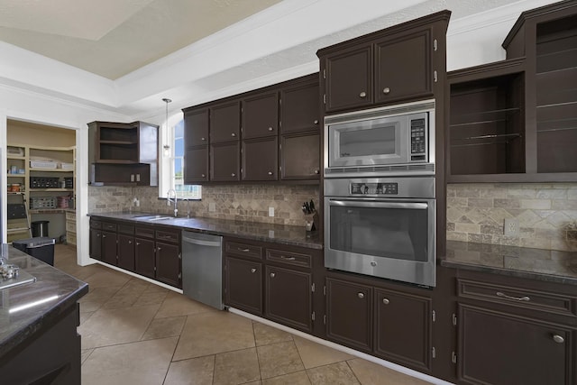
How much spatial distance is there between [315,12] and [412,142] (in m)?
1.56

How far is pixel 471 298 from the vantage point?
160 centimetres

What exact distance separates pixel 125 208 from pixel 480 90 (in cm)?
577

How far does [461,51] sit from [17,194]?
8.08m

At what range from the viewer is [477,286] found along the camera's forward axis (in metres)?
1.58

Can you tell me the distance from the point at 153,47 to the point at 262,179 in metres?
2.24

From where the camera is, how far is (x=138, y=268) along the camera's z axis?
3.66 metres

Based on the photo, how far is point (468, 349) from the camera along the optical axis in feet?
5.26

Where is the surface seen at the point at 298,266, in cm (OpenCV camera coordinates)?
(9, 66, 224)

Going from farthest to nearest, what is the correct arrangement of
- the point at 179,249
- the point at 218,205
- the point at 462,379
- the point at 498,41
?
1. the point at 218,205
2. the point at 179,249
3. the point at 498,41
4. the point at 462,379

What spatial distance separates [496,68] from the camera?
1.81 meters

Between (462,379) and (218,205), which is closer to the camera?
(462,379)

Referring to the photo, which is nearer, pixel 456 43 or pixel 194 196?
pixel 456 43

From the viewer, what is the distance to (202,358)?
2.07 meters

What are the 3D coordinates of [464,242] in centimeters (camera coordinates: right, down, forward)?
(148, 42, 211)

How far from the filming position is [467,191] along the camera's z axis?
211 cm

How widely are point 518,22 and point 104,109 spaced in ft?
18.5

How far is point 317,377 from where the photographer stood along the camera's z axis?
73.4 inches

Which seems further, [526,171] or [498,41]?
[498,41]

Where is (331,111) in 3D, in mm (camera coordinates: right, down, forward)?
(358, -679, 2111)

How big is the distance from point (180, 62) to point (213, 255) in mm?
2567

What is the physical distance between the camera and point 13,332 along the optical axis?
2.44 ft

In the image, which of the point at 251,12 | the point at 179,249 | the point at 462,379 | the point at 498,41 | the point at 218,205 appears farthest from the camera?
the point at 218,205
